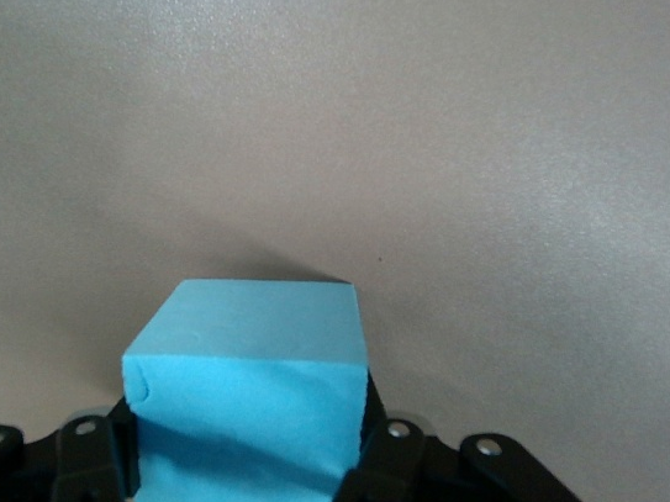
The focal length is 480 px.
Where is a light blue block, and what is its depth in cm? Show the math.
Location: (244, 373)
Edges: (126, 394), (364, 394)
Apparent size = 364 - 126 = 238 px
Real size ~ 5.9 cm
Distance from the camera = focal length * real size / apparent size = 480 * 5.9 / 238 = 11.9 cm
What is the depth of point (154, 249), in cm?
17.6
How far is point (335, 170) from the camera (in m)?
0.165
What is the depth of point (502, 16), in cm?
15.2
